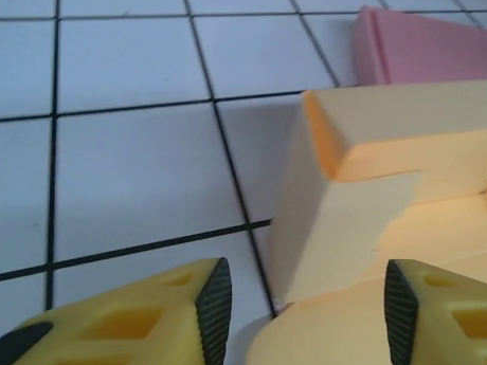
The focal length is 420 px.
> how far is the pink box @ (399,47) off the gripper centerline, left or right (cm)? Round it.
It's 7 cm right.
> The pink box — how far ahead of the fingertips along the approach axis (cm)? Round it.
The pink box: 24 cm.
